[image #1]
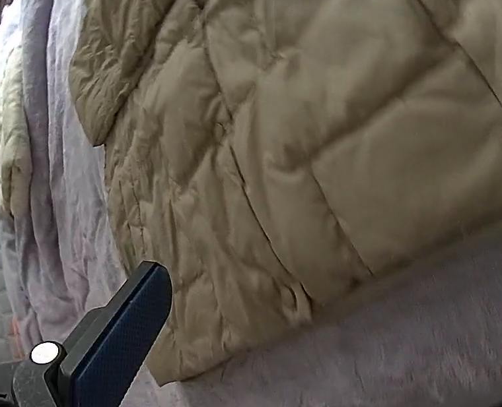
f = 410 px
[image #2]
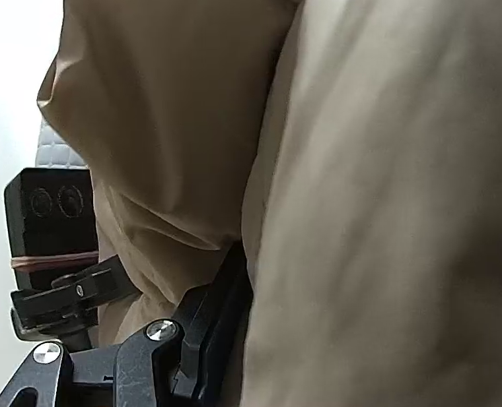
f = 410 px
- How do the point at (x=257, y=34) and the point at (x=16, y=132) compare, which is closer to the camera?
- the point at (x=257, y=34)
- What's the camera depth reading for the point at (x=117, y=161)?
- about 9.5 centimeters
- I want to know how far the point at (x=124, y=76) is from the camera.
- about 8.9 centimeters
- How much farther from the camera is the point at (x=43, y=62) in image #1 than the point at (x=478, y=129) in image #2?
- 79.9 centimeters
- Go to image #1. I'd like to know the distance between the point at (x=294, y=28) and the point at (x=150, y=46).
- about 23.5 centimeters
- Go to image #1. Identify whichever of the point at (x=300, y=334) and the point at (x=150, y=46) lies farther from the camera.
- the point at (x=150, y=46)
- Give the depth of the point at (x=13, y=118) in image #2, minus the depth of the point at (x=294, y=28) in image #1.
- 127.1 centimeters
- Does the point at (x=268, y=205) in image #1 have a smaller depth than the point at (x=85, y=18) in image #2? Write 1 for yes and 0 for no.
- 0
